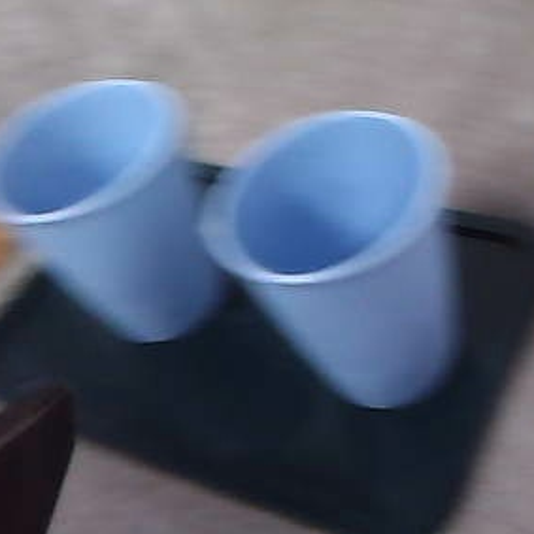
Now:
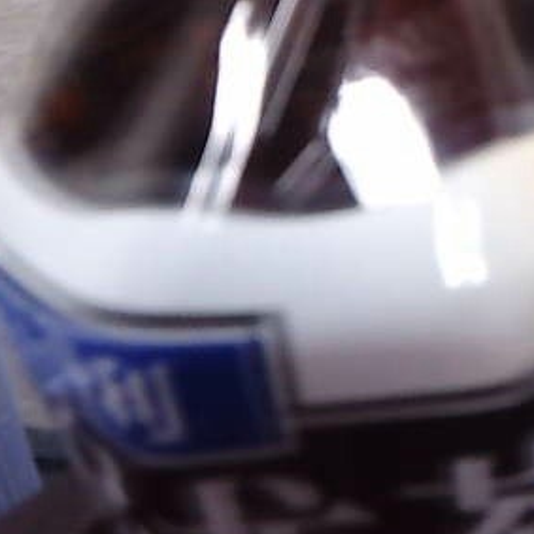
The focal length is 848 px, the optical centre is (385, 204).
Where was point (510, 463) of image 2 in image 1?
moved
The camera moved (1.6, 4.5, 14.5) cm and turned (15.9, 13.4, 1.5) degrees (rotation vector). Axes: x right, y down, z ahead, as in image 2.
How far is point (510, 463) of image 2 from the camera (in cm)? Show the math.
Same point in image 1: it moved, so can't triangulate
Depth: about 5.7 cm
